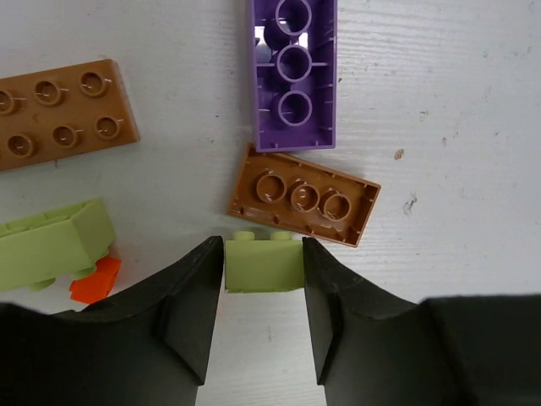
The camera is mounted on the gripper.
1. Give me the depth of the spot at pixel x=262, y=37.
12.3 centimeters, roughly.
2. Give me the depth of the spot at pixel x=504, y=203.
17.9 centimeters, roughly.
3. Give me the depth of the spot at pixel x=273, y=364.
18.2 centimeters, roughly.
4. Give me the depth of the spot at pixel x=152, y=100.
13.6 centimeters, roughly.
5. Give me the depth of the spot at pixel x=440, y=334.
3.2 centimeters, roughly.
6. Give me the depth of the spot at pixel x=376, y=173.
16.2 centimeters, roughly.
